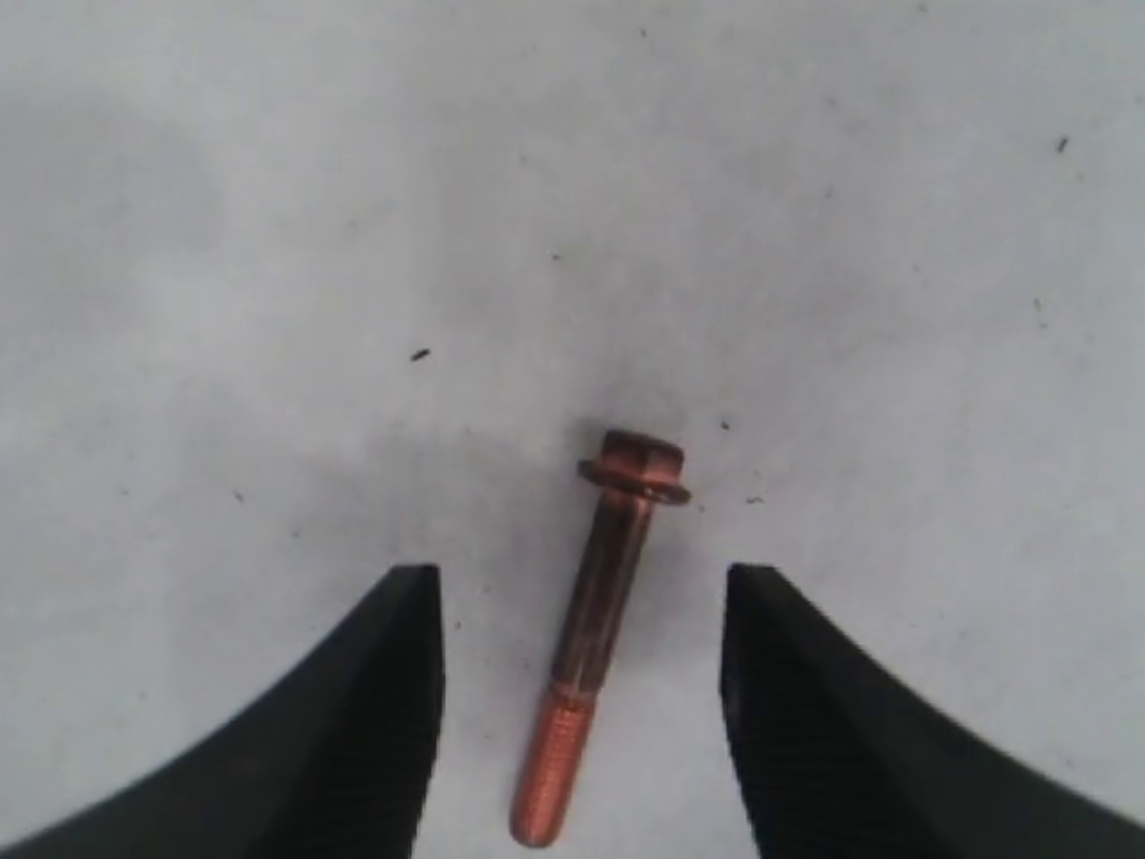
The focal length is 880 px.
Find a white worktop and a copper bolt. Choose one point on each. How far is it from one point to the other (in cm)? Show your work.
White worktop: at (271, 215), depth ≈ 15.2 cm
Copper bolt: at (600, 627), depth ≈ 15.0 cm
Gap in the image plane ≈ 9.0 cm
Depth gap = 15.2 - 15.0 = 0.2 cm
Straight-line distance = √(gap in the image plane² + depth gap²) = √(9.0² + 0.2²) = 9.0 cm
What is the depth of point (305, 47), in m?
0.15
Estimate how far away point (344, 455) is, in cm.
15.2
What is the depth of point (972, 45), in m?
0.16
